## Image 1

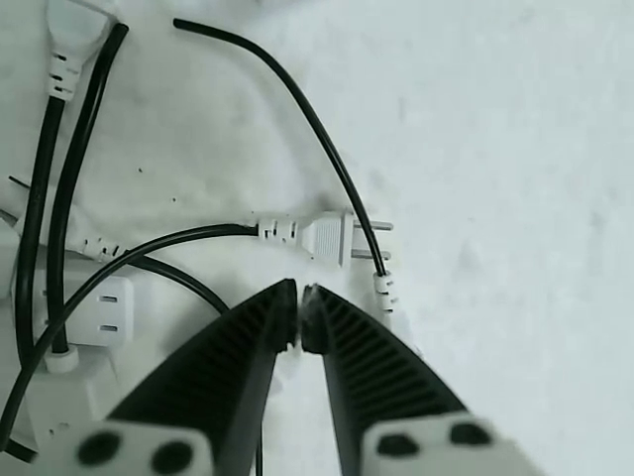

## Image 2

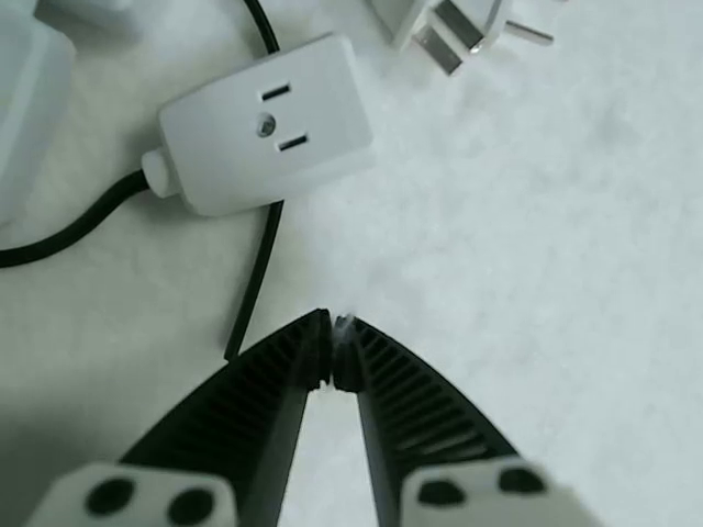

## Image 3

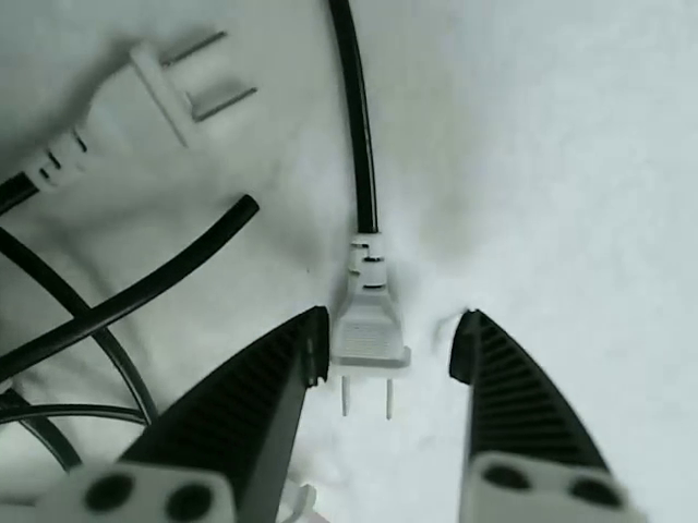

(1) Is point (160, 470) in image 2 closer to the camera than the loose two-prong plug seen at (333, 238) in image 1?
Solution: yes
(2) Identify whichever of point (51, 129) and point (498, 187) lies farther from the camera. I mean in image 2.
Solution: point (498, 187)
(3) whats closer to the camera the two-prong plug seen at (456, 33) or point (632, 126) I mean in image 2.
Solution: the two-prong plug seen at (456, 33)
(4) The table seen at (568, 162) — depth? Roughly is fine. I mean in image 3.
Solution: 13 centimetres
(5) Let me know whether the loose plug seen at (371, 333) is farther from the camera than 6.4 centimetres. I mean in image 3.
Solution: yes
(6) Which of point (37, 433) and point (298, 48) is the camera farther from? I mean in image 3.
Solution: point (37, 433)
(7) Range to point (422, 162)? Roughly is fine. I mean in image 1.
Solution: 18 centimetres
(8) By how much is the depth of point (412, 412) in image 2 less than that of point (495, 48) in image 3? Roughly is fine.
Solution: 2 centimetres
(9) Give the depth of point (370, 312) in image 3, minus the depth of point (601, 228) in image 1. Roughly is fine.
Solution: -5 centimetres
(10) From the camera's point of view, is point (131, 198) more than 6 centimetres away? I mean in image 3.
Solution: yes
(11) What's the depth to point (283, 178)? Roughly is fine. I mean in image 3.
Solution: 12 centimetres
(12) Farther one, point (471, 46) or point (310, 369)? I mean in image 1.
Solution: point (310, 369)
